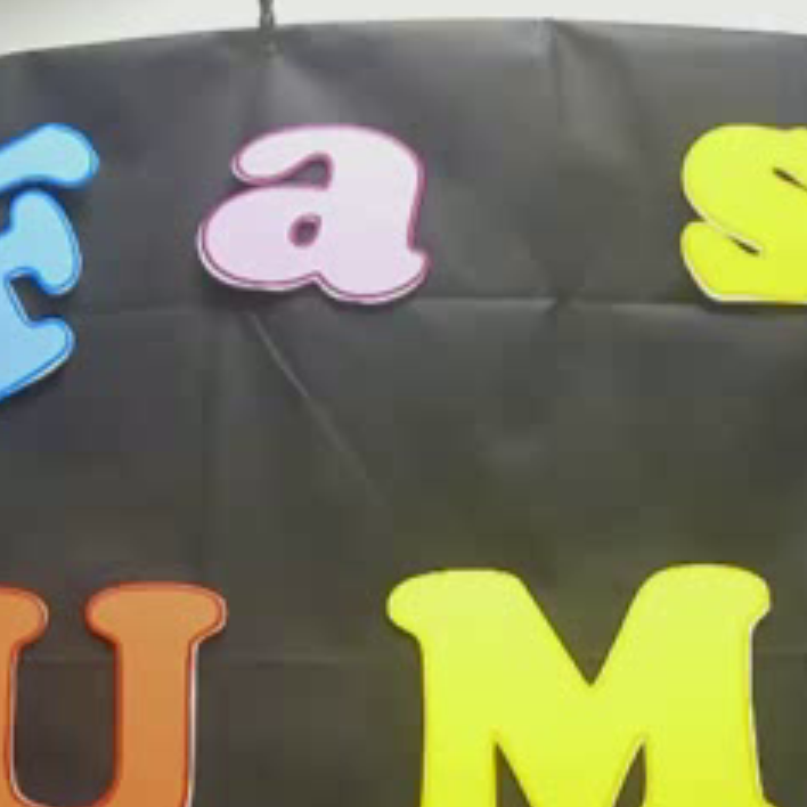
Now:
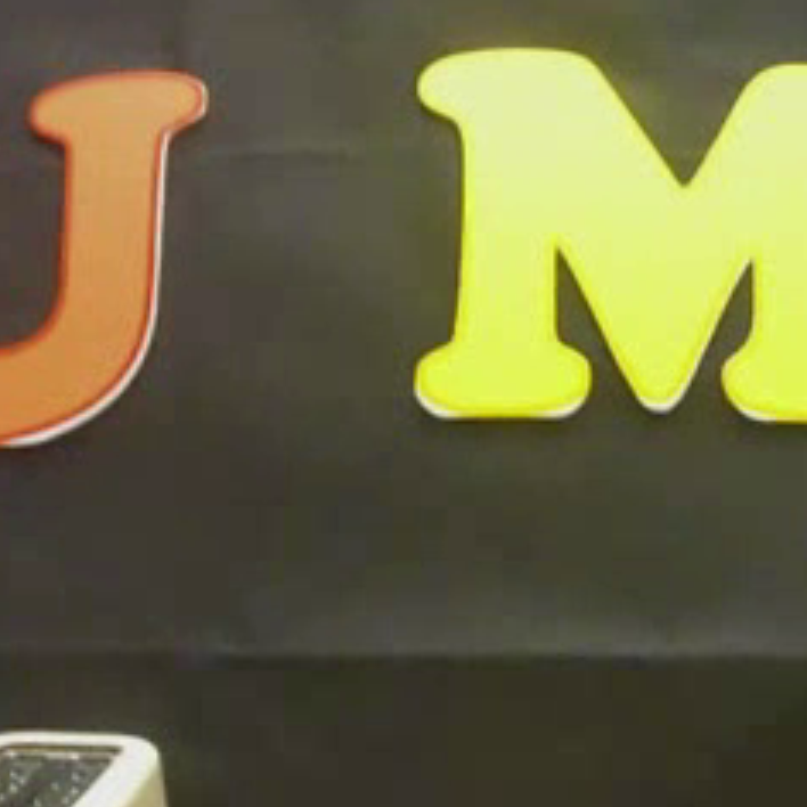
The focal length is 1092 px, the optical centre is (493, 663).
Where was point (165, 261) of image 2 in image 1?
[198, 747]
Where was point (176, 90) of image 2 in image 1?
[201, 604]
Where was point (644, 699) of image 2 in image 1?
out of view
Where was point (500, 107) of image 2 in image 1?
[449, 625]
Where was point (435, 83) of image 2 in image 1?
[400, 603]
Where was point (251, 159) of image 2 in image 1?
[261, 665]
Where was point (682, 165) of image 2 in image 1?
[588, 667]
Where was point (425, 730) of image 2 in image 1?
out of view
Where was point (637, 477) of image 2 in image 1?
out of view
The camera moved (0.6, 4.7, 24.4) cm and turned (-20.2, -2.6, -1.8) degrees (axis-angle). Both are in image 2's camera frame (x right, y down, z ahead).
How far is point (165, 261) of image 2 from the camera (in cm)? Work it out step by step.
In image 1: (198, 747)
Lens distortion: too large to triangulate
Estimated depth ≈ 65.4 cm
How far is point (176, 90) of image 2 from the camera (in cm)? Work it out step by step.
In image 1: (201, 604)
Lens distortion: too large to triangulate
Estimated depth ≈ 61.6 cm
